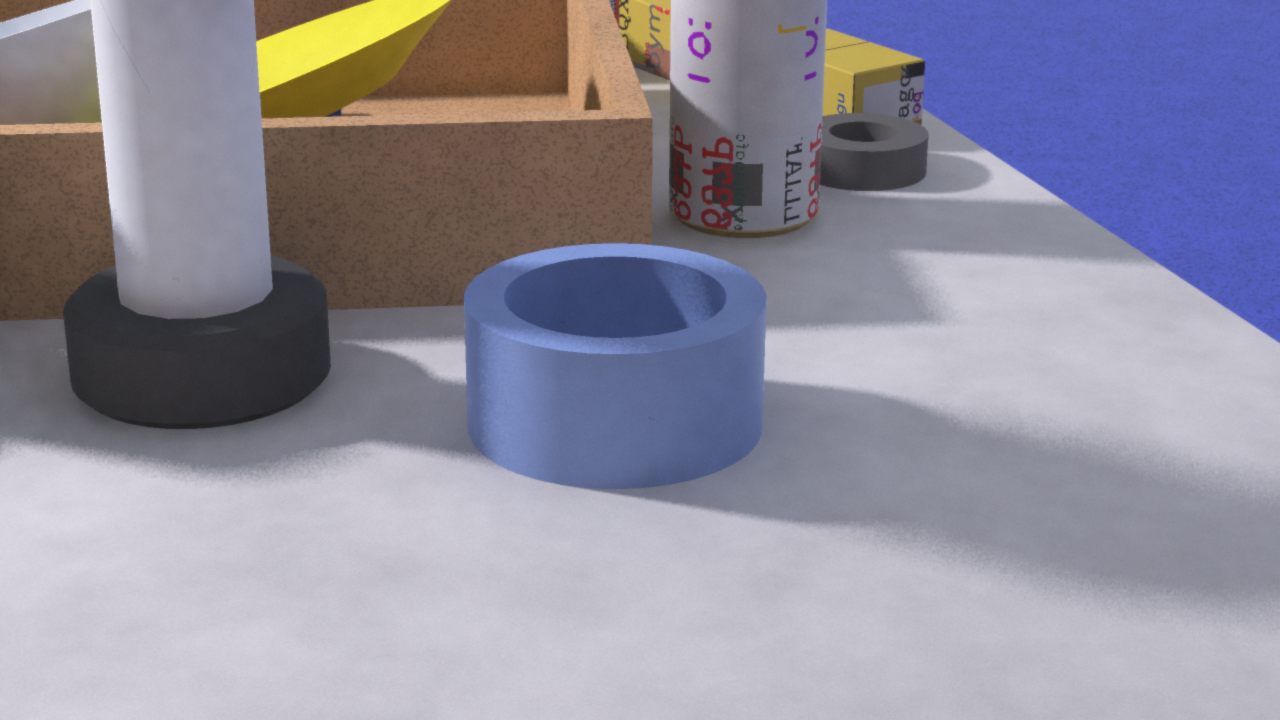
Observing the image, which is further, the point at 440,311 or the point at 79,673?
the point at 440,311

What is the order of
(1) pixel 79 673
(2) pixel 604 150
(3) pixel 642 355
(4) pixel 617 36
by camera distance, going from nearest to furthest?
(1) pixel 79 673 → (3) pixel 642 355 → (2) pixel 604 150 → (4) pixel 617 36

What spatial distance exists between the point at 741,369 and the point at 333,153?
20.5 cm

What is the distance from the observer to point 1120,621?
639 mm

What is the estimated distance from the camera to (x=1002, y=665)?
0.616 metres

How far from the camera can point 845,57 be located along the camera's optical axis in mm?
1067

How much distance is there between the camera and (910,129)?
3.354 ft

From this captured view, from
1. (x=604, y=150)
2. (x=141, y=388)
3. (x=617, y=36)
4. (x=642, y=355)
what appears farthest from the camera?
(x=617, y=36)

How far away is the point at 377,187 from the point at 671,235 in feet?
0.498

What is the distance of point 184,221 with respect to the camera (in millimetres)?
746

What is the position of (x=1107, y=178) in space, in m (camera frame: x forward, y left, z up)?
(3.631, -0.775, 0.301)

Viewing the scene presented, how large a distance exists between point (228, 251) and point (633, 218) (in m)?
0.175

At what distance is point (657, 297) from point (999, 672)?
22.4cm

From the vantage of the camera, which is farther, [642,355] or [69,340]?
[69,340]

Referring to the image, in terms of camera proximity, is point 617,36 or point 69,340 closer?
point 69,340

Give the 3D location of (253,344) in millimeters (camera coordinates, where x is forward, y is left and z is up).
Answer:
(751, 132, 5)

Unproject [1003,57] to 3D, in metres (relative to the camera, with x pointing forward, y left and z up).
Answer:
(4.327, -0.718, 0.598)

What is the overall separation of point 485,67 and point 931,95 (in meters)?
3.037

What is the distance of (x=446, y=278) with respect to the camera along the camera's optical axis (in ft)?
2.827

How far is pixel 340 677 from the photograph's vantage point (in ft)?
1.997

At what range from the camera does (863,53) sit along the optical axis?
1.074m

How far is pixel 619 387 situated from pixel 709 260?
0.301ft

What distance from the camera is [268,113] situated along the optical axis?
34.76 inches
